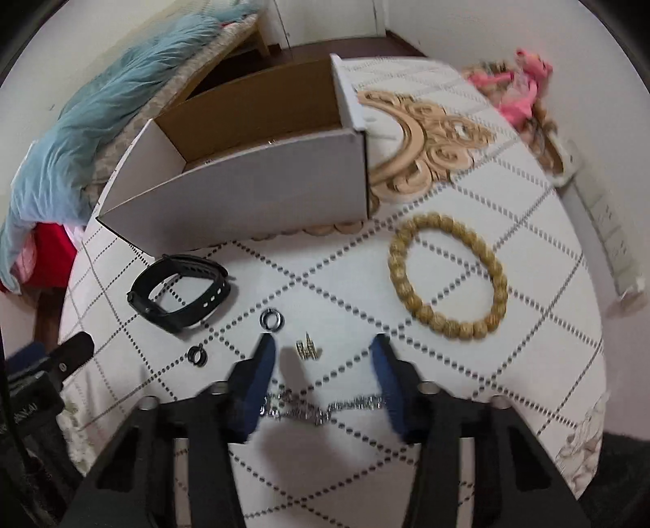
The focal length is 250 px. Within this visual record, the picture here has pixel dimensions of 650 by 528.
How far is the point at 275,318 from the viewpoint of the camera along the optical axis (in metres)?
0.142

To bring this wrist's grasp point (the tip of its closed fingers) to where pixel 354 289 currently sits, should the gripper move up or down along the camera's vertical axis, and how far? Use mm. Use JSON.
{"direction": "up", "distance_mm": 29}

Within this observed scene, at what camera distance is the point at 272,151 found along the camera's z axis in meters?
0.100

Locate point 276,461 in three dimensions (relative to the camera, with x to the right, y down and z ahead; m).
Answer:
(-0.026, 0.103, 0.110)

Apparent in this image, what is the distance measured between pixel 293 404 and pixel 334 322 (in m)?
0.051

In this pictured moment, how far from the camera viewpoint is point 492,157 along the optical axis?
161 mm

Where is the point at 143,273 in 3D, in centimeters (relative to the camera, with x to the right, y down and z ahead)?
(-12.8, -0.2, 14.6)

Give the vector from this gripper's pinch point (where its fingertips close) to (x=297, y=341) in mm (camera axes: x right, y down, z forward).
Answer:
(-15, 0, 6)

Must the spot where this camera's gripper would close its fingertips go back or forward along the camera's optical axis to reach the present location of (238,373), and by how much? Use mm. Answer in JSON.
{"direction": "back", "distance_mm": 44}

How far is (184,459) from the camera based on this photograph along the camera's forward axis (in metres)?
0.114

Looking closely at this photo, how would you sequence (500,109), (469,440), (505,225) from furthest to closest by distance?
(500,109) → (505,225) → (469,440)

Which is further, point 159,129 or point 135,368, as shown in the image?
point 159,129

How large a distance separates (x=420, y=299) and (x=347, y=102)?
11.0 centimetres

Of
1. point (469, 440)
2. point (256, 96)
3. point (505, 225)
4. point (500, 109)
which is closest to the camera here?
point (469, 440)

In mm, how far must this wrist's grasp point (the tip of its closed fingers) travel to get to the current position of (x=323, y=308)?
21

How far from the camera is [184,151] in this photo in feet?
0.681

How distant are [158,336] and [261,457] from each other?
0.112m

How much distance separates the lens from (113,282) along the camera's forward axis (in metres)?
0.183

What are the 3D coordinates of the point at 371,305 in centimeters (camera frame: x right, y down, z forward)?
(2.6, 1.6, 13.6)

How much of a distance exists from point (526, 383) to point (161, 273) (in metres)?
0.252

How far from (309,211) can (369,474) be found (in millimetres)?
153

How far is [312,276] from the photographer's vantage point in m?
0.148

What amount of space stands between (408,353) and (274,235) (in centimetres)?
11.1

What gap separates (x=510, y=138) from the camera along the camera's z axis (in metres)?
0.167

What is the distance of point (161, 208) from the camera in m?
0.124

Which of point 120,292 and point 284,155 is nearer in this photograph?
point 284,155
